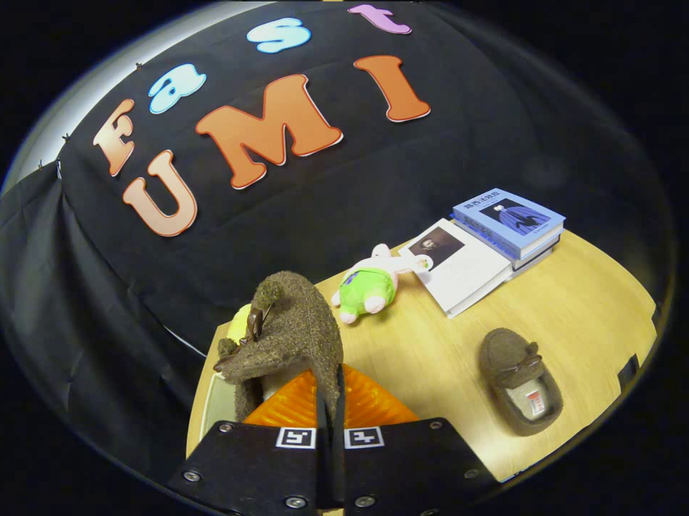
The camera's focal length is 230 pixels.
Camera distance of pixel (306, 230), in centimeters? 71.4 centimeters
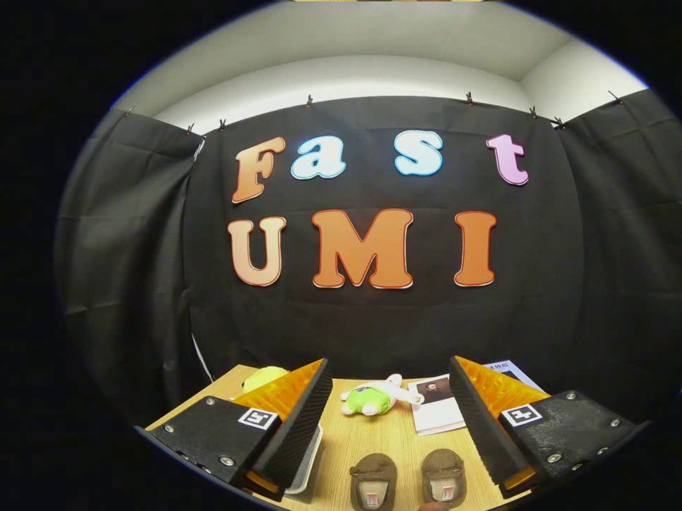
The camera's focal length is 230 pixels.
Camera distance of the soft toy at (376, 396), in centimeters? 46.5 centimeters
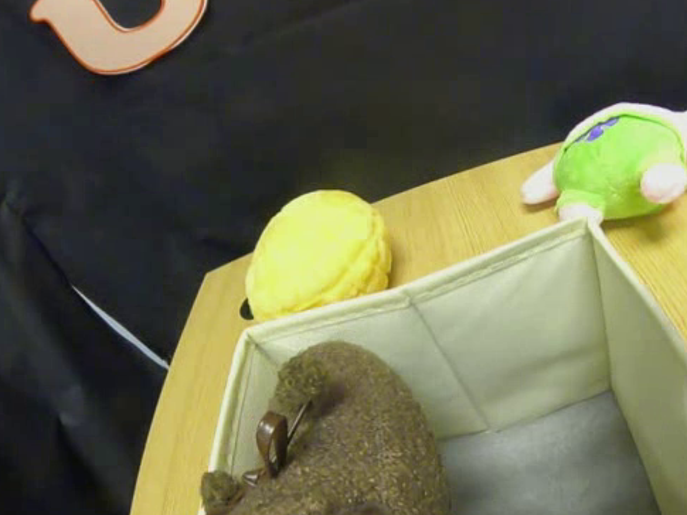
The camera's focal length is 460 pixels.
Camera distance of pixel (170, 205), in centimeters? 77.6 centimeters
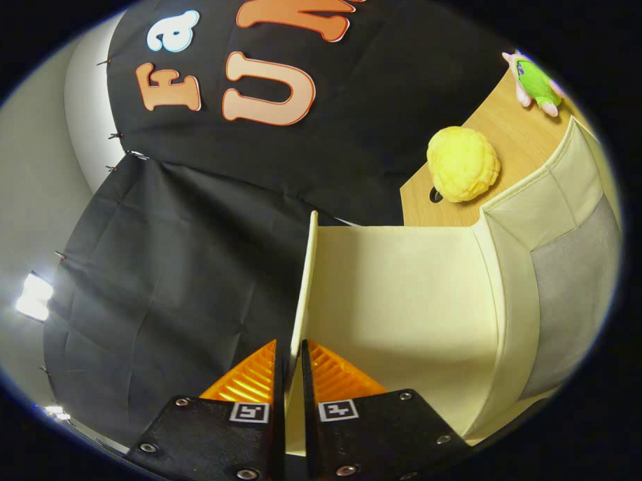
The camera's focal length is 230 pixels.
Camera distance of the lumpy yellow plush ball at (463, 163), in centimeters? 31.8 centimeters
